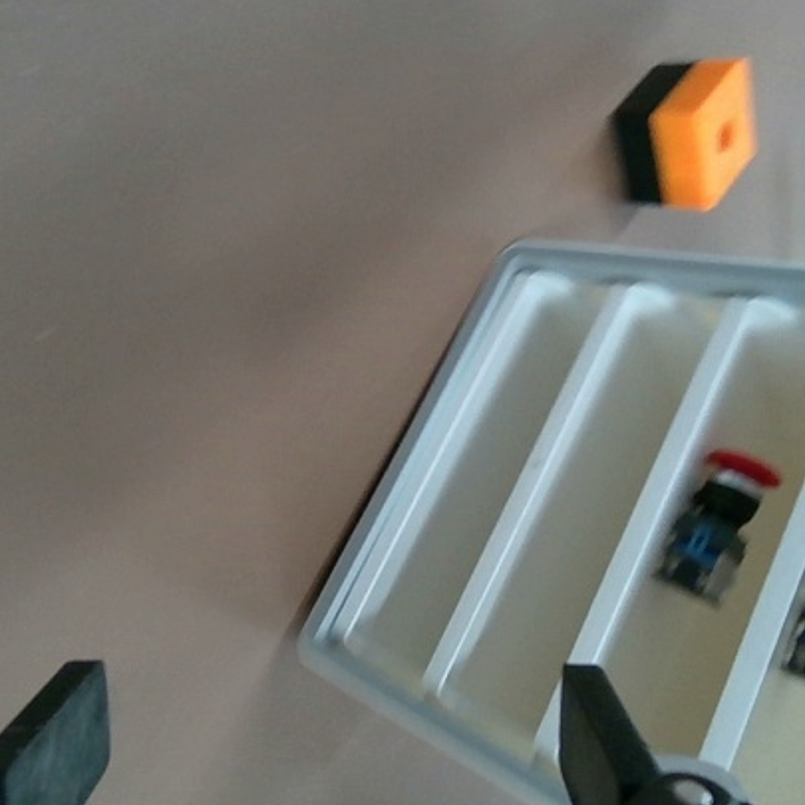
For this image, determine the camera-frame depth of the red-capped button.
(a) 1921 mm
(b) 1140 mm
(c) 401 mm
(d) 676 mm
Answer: (c) 401 mm
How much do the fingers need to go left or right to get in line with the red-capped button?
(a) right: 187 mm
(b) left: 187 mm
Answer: (a) right: 187 mm
